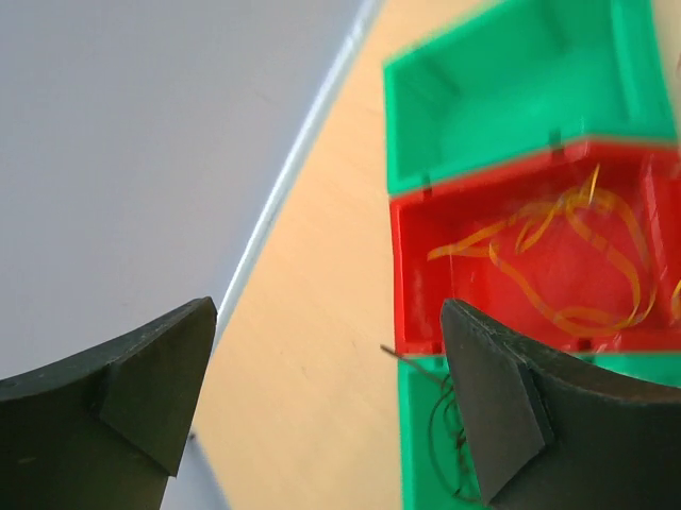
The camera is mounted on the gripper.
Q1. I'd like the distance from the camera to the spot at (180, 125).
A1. 44.3 cm

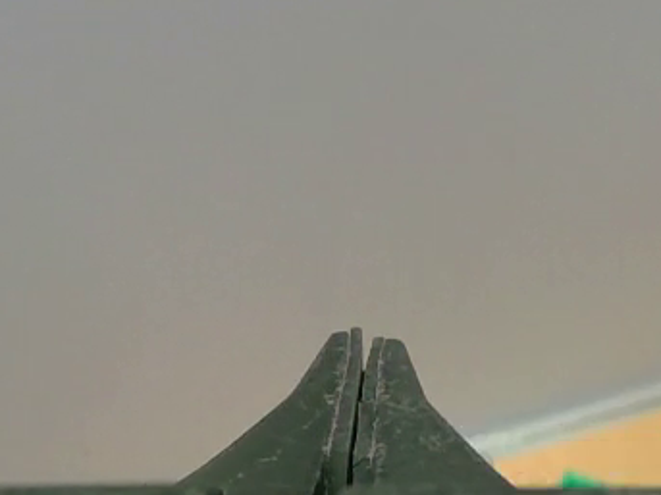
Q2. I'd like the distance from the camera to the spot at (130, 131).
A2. 58.0 cm

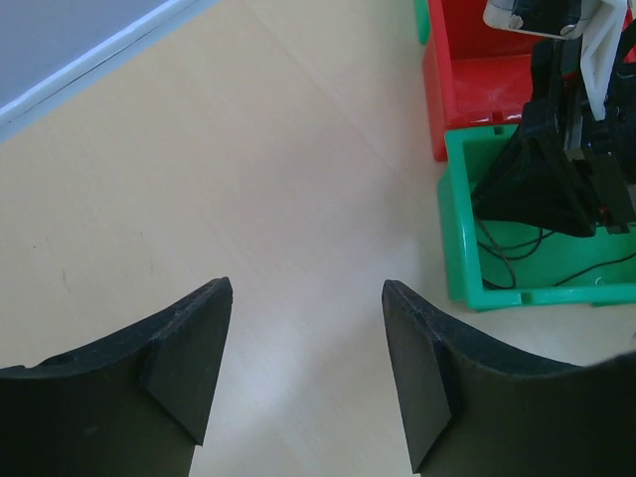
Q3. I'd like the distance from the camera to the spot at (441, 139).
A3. 29.9 cm

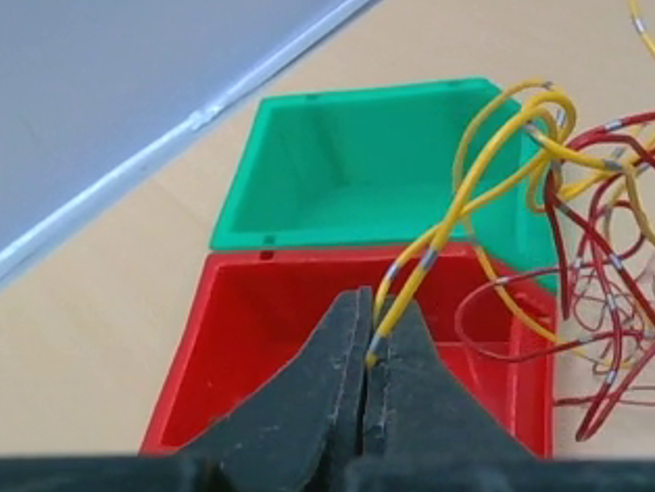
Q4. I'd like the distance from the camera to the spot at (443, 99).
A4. 47.4 cm

